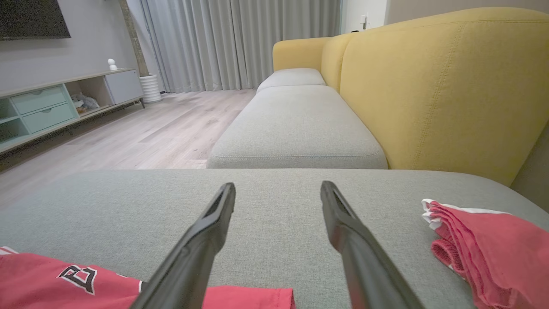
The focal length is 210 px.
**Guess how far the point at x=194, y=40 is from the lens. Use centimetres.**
329.1 centimetres

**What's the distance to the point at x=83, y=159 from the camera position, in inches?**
59.3 inches

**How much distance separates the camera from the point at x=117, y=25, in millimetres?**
2653 millimetres

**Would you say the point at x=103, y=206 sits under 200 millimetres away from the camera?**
No

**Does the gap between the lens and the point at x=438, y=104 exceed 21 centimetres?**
Yes

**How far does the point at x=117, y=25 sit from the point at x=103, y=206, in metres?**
3.483 metres

